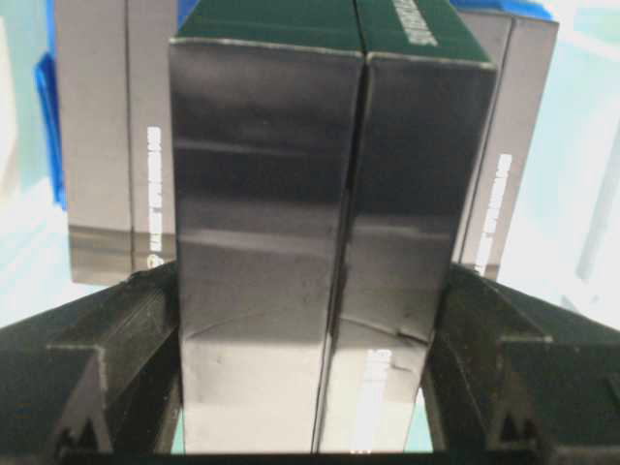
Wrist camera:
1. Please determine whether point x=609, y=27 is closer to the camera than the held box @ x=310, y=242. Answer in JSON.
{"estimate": false}
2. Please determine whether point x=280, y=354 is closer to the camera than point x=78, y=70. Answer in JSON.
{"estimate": true}
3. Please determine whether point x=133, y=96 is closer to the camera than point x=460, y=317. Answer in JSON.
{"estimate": false}
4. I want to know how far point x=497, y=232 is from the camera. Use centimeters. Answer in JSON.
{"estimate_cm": 30.2}
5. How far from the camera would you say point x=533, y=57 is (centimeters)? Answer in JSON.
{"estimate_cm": 27.1}
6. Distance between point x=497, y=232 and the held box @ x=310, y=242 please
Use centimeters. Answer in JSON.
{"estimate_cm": 21.0}
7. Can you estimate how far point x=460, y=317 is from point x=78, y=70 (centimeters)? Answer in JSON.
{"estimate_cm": 22.0}
